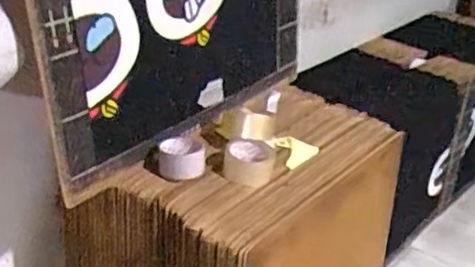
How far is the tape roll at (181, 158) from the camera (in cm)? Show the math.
Opposite edges: (157, 158), (206, 158)
True span ≈ 8.9 cm
Apparent span = 206 − 157 = 49 px
Focal length ≈ 600 px
Depth = focal length × true span ÷ apparent span = 600 × 8.9 ÷ 49 = 109.0 cm
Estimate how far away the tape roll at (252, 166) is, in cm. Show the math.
Opposite edges: (223, 162), (275, 162)
True span ≈ 9.7 cm
Apparent span = 275 − 223 = 52 px
Depth = focal length × true span ÷ apparent span = 600 × 9.7 ÷ 52 = 111.9 cm
